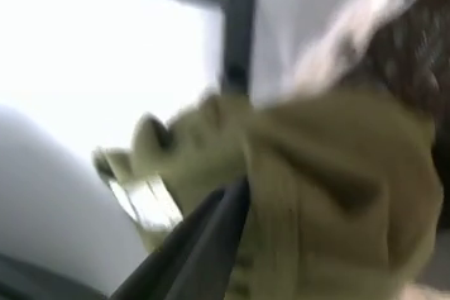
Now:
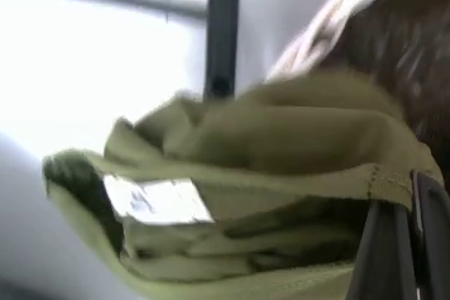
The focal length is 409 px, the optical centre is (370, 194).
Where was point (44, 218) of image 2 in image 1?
[60, 199]
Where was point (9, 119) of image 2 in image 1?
[26, 101]
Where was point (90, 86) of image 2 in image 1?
[106, 69]
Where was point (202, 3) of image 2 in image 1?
out of view
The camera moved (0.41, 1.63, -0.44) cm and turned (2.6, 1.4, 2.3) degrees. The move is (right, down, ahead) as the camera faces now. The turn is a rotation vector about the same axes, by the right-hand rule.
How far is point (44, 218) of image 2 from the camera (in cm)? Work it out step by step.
In image 1: (60, 199)
Lens distortion: too large to triangulate
Depth by eye: about 50.1 cm
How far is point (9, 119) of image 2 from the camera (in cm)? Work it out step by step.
In image 1: (26, 101)
Lens distortion: too large to triangulate
Depth by eye: about 47.2 cm
